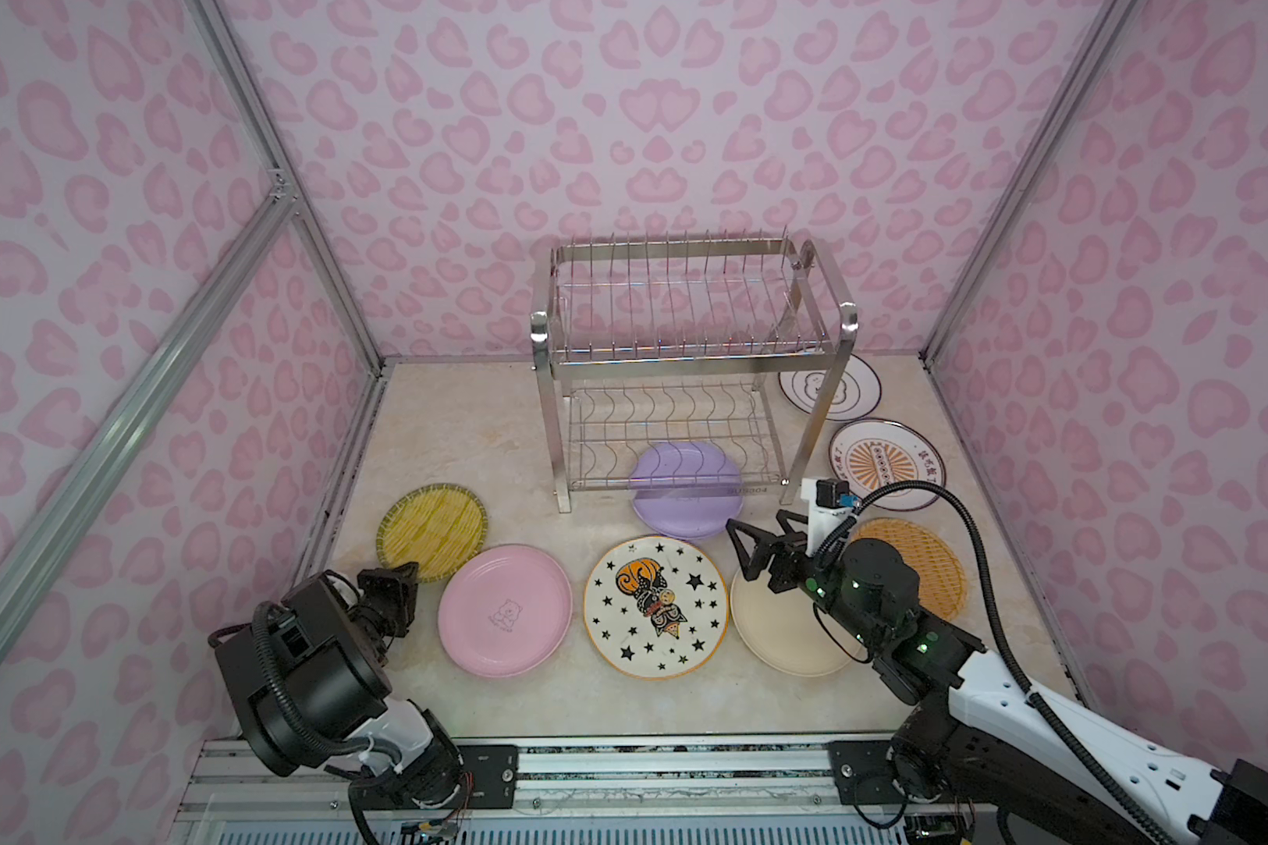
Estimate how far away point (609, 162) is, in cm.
95.1
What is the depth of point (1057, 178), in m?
0.915
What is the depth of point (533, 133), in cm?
91.5
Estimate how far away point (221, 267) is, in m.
0.800
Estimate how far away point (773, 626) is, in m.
0.858
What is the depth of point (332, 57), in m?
0.823
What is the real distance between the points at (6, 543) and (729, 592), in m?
0.816
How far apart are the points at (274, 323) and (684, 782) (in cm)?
91.2
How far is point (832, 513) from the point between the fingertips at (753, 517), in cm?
13.2
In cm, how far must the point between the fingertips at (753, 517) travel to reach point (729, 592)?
16.1
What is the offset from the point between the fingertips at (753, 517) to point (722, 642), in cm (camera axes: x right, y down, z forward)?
-3.1, 19.3, 6.3
